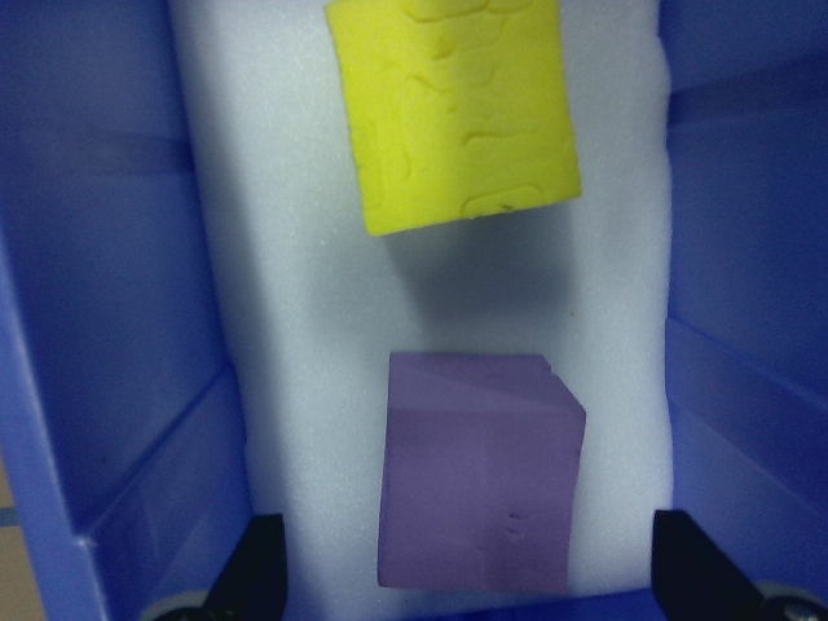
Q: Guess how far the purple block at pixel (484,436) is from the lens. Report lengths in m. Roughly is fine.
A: It's about 0.17 meters away.
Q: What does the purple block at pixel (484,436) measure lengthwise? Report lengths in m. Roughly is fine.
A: I make the purple block at pixel (484,436) about 0.08 meters.
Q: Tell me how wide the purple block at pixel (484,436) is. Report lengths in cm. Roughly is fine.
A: 6 centimeters or so.
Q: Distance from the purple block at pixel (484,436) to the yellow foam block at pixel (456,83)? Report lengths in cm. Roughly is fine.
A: Around 10 centimeters.
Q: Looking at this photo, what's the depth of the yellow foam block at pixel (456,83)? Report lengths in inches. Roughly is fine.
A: The yellow foam block at pixel (456,83) sits about 6 inches away.
